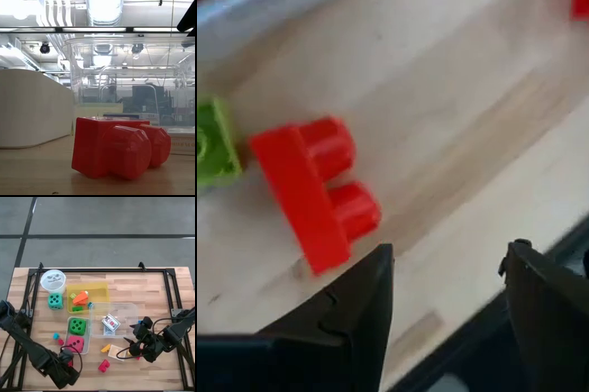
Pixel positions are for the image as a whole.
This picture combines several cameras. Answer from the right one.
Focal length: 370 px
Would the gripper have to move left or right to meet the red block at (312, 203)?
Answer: Left
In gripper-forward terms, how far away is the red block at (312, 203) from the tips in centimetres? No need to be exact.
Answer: About 4 cm
